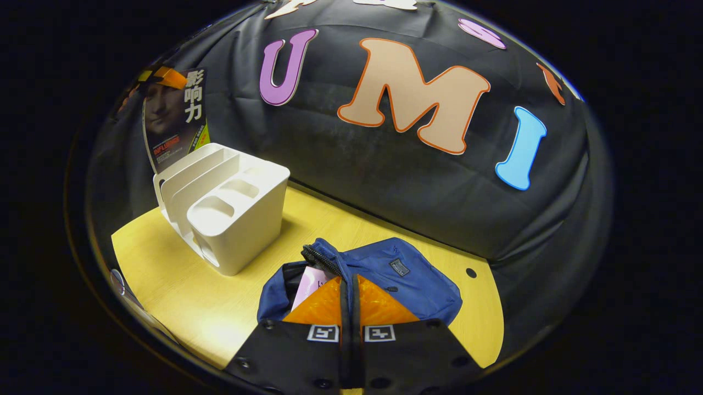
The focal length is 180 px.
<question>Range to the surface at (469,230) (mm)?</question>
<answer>About 554mm</answer>
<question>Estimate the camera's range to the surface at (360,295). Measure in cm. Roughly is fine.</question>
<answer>About 11cm</answer>
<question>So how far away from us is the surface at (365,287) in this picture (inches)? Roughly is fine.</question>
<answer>About 5in</answer>
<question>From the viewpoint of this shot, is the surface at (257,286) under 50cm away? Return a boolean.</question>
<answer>True</answer>
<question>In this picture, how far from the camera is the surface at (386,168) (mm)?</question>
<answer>About 507mm</answer>
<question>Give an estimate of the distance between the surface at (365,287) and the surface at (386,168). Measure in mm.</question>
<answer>About 440mm</answer>
